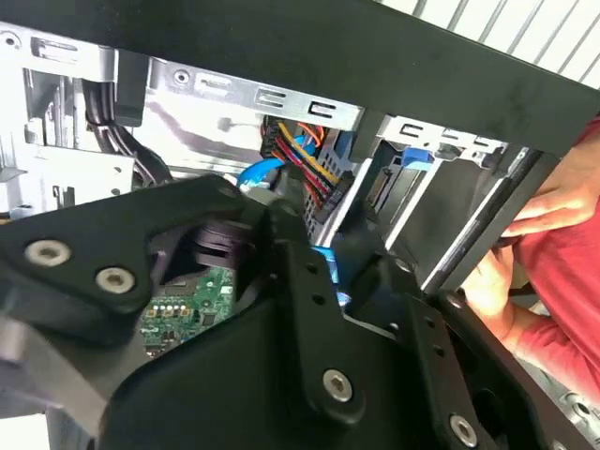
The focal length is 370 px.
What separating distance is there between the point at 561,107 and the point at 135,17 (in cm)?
19.4

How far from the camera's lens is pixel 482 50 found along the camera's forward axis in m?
0.149

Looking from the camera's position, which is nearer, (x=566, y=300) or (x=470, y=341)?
(x=470, y=341)

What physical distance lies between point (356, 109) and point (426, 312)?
0.093 meters

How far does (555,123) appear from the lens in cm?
18.8

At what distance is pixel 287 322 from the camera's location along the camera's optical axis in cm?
7.5

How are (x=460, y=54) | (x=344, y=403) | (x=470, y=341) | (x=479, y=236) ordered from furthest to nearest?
(x=479, y=236), (x=460, y=54), (x=470, y=341), (x=344, y=403)

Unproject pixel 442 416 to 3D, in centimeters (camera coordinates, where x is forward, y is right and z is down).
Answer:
(6.5, 2.5, 3.4)

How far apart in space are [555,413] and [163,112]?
1.000 feet

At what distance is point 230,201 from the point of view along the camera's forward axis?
0.105 meters

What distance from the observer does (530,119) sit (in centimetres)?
18.1

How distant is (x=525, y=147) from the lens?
7.87 inches

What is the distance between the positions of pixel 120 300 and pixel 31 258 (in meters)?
0.016

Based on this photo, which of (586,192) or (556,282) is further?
(556,282)

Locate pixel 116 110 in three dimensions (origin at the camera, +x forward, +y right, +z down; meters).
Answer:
(0.128, -0.063, -0.039)

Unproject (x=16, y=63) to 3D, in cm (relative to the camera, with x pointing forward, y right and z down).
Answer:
(11.2, -8.6, -4.9)

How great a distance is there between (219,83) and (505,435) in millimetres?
131

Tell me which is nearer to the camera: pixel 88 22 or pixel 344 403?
pixel 344 403

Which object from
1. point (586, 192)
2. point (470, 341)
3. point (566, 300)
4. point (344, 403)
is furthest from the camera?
point (566, 300)

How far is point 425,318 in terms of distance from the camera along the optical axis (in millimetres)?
92

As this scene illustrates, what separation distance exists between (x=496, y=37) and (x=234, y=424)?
15.97 inches

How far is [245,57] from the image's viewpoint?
12.6 cm

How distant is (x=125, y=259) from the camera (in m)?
0.071
